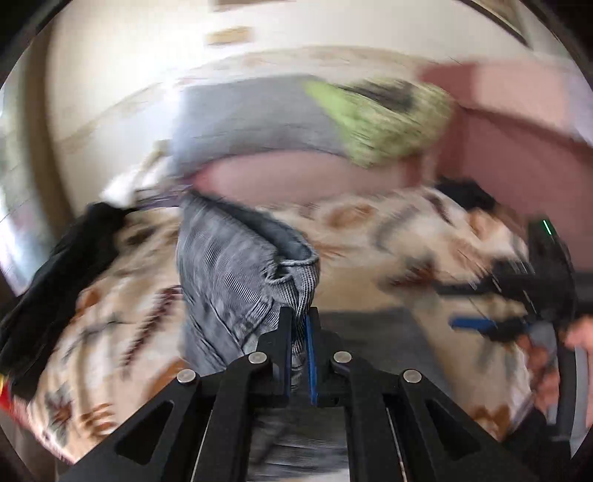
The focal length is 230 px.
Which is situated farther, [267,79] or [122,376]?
[267,79]

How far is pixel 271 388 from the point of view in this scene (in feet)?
0.215

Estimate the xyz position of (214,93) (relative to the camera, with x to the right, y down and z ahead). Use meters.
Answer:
(-0.287, -0.572, 0.623)

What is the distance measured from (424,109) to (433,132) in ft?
0.302

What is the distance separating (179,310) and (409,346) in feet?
1.202

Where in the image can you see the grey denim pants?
(237, 274)

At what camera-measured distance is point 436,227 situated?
1.556 ft

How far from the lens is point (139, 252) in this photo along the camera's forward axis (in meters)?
0.540

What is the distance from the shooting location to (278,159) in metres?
0.663

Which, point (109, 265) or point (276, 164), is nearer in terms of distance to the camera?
point (109, 265)

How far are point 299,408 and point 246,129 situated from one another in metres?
0.691

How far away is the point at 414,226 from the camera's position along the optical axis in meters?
0.491

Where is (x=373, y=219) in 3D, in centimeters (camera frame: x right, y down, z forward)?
(19.6, -8.8, 54.3)

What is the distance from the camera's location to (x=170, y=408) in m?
0.051

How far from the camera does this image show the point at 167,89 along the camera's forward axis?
26.19 inches

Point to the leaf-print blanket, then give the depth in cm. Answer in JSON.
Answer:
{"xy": [371, 230], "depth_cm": 50.5}

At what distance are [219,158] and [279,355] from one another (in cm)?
71.2

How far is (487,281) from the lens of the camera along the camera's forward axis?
159mm

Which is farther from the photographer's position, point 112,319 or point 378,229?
point 378,229

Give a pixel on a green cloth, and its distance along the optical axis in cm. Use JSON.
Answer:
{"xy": [386, 122], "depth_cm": 53.0}

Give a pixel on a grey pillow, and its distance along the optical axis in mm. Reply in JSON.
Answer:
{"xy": [252, 122], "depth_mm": 598}

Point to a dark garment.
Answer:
(63,274)
